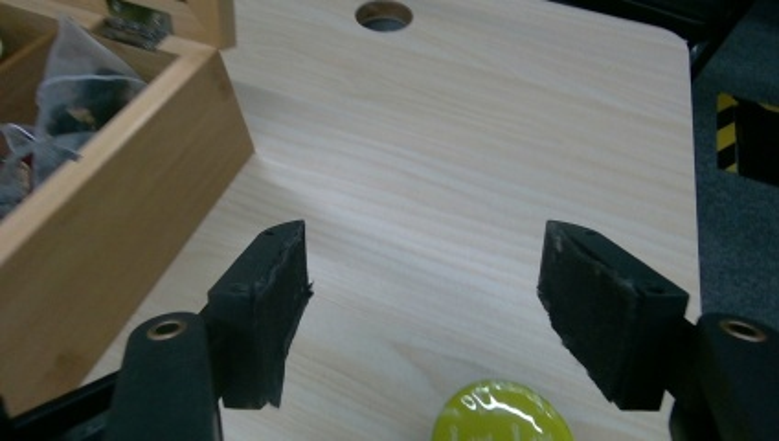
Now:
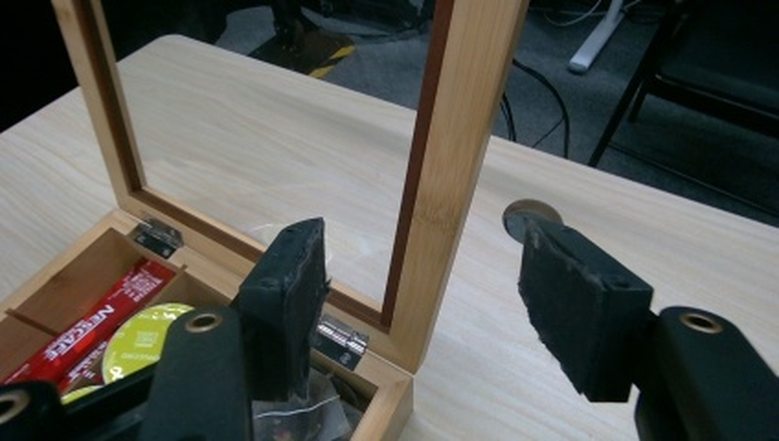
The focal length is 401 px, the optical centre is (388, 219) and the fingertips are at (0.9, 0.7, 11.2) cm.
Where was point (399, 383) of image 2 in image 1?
[203, 51]
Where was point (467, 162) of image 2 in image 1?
out of view
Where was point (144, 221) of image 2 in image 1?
out of view
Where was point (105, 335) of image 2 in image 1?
out of view
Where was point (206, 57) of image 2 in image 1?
out of view
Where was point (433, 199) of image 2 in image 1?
out of view
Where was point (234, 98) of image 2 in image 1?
out of view
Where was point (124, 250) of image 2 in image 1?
out of view
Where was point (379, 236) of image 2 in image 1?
out of view
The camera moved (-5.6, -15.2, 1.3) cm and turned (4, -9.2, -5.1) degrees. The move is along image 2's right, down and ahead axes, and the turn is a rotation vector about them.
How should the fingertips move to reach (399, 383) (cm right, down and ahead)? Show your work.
In image 1: (203, 51)
Lens distortion: small
Corrected for the turn = (203, 51) rotated by (-4, 9.2, 5.1) degrees = (293, 79)
Disparity in y = 79 - 383 = -304 px
Pixels from centre = 79 - 219 = -140 px
Depth = (focal length × move down - pixels from centre × move ahead) / disparity = (401 × (-15.2) - (-140) × 1.3) / (-304) = (-6095.2 - (-182)) / (-304) = -5913.2 / (-304) = 19.5 cm
Right of the camera = (x - centre x) × depth / focal length = (399 - 388) × 19.5 / 401 = 0.5 cm
Down from the camera = (y - centre y) × depth / focal length = (383 - 219) × 19.5 / 401 = 8.0 cm
From the fingertips = (right, down, depth) - fingertips = (0.5, 8.0, 19.5) - (0.9, 0.7, 11.2) = (-0.4, 7.3, 8.3) cm
Between the fingers? no
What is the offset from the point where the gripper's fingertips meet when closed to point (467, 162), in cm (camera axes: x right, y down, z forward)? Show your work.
In image 1: out of view, so can't triangulate
Depth by eye ≈ 13.3 cm
Right of the camera = (x - centre x) × depth / focal length = (467 - 388) × 13.3 / 401 = 2.6 cm
Down from the camera = (y - centre y) × depth / focal length = (162 - 219) × 13.3 / 401 = -1.9 cm
From the fingertips = (right, down, depth) - fingertips = (2.6, -1.9, 13.3) - (0.9, 0.7, 11.2) = (1.7, -2.6, 2.1) cm
Between the fingers? no
